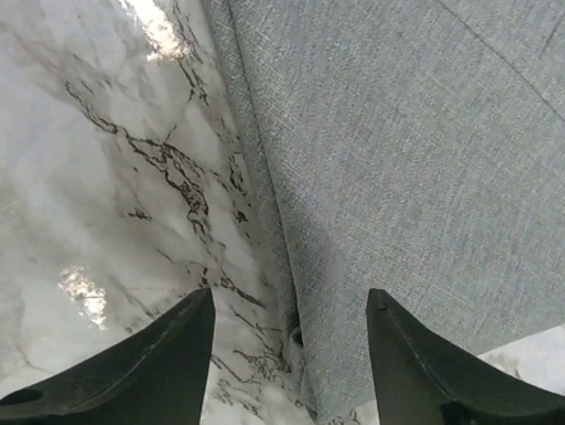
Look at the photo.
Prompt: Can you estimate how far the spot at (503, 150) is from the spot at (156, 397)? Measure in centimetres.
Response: Just about 16.7 centimetres.

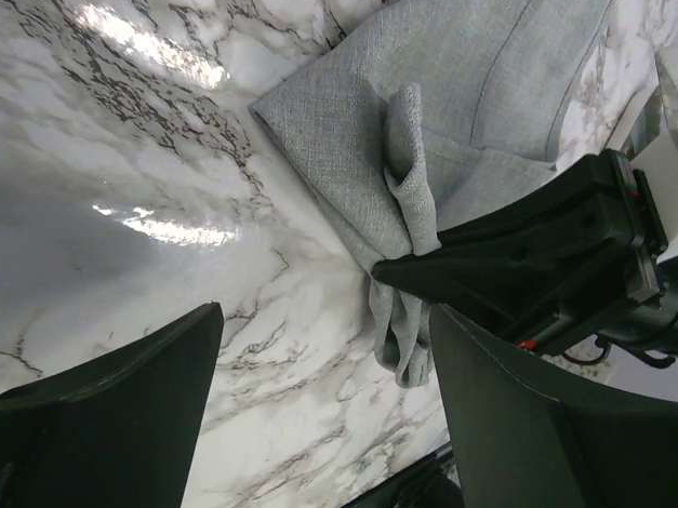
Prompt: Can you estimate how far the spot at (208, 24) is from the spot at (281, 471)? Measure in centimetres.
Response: Just about 28.0 centimetres.

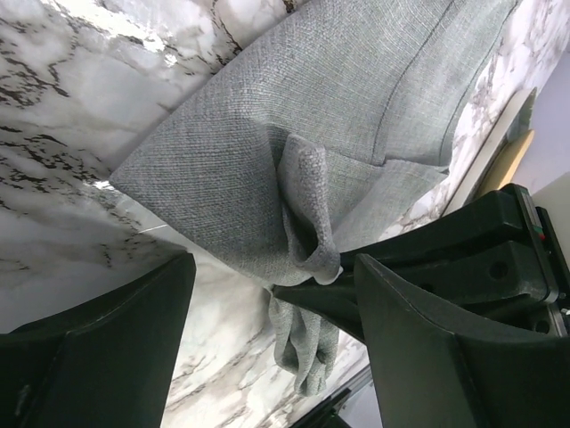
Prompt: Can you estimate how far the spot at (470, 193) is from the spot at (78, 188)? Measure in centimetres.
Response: Just about 54.3 centimetres.

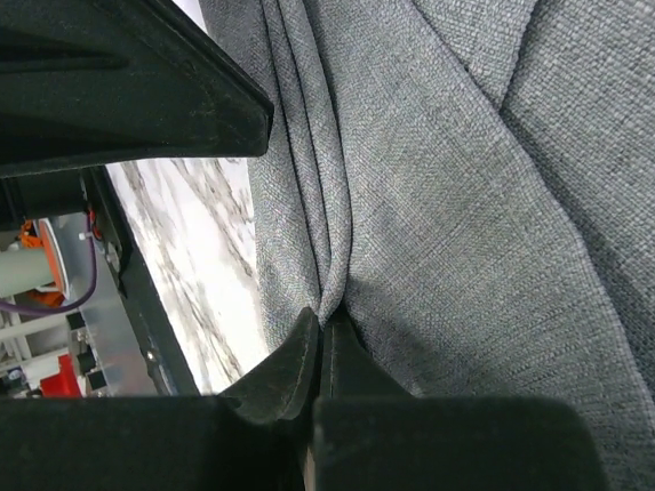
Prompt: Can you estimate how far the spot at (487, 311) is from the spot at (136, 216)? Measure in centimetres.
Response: Just about 32.6 centimetres.

